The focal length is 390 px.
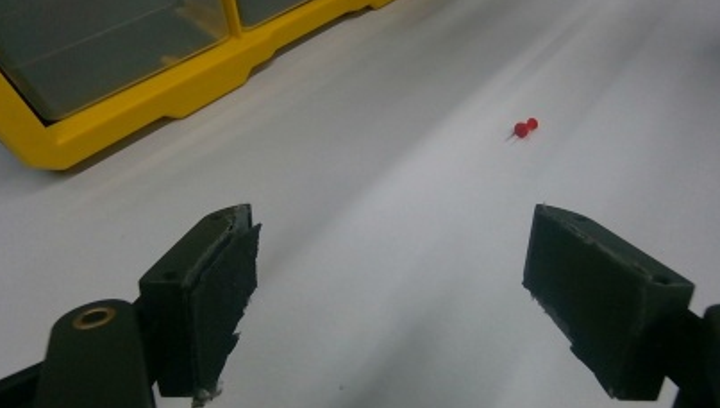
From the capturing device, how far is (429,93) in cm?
26.1

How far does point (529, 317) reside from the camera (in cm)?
17.0

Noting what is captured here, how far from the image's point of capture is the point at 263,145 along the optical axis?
0.749ft

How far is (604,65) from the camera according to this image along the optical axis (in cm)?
28.6

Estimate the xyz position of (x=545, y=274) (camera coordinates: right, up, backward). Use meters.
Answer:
(0.045, -0.017, -0.093)

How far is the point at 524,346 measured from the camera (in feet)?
0.534

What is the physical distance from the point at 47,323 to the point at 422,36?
0.292 m

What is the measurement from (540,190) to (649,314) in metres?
0.155

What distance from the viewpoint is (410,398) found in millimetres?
150

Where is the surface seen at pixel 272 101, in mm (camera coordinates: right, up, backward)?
(-57, 67, -253)

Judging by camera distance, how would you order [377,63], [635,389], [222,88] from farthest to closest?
[377,63], [222,88], [635,389]

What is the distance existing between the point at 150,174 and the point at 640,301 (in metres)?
0.223

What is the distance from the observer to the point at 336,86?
0.863 ft

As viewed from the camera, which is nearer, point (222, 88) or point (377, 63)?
point (222, 88)

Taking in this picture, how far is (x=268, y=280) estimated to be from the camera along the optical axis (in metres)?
0.178

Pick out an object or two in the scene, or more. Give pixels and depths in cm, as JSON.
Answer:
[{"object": "pin", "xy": [524, 127], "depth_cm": 23.5}]

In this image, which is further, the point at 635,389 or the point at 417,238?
the point at 417,238

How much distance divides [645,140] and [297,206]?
21.6 cm
